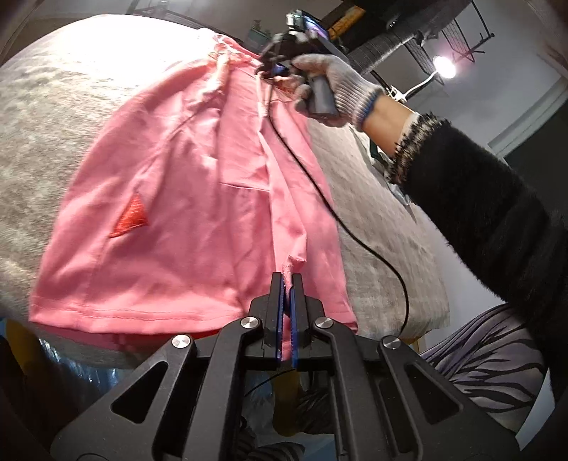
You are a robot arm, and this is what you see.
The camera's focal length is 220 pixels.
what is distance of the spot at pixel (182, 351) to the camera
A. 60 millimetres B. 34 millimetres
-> A. 60 millimetres
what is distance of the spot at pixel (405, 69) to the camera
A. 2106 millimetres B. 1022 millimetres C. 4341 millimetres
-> B. 1022 millimetres
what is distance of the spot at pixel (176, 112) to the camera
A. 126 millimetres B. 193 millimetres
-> B. 193 millimetres
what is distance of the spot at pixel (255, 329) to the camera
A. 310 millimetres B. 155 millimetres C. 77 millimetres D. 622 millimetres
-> C. 77 millimetres
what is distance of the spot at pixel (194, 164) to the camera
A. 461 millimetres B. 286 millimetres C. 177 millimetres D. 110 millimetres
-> C. 177 millimetres
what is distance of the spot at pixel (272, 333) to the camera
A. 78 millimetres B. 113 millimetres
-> A. 78 millimetres
